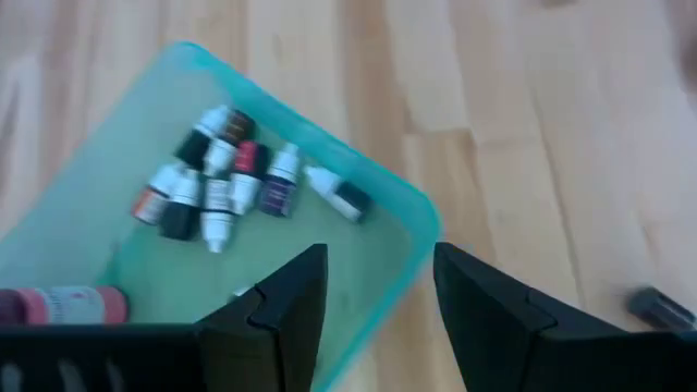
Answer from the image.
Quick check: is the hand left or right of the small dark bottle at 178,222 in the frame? right
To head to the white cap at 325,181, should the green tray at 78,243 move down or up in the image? up
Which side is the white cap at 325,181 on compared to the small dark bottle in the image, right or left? right
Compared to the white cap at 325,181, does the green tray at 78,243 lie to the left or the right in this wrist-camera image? left
